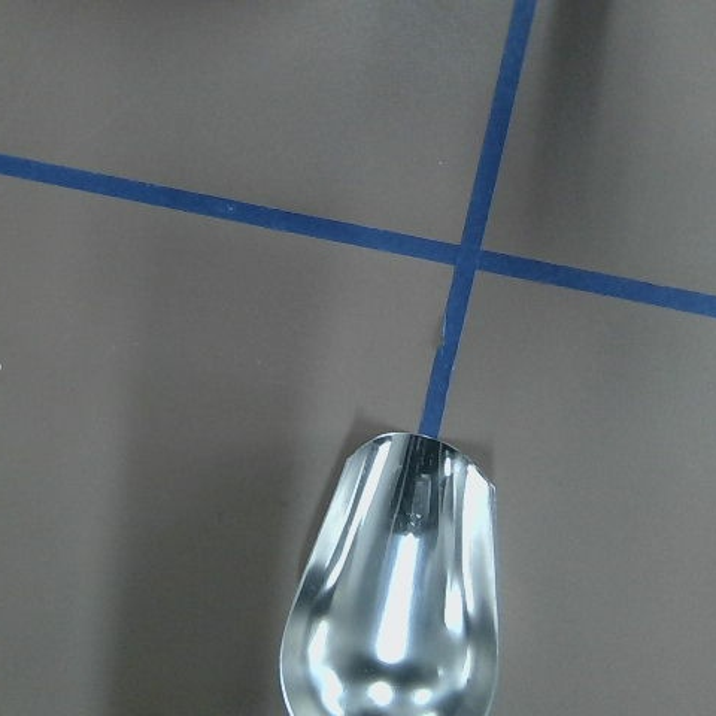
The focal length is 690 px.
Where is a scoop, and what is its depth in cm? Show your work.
Position in the image: (393, 619)
Opposite edges: (305, 574), (494, 574)
Size in the image = 494 − 305 = 189 px
Physical size ≈ 8.9 cm
Distance from the camera = focal length × physical size ÷ size in the image = 690 × 8.9 ÷ 189 = 32.5 cm
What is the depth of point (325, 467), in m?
0.34
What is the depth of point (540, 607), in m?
0.34
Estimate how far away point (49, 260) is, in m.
0.35
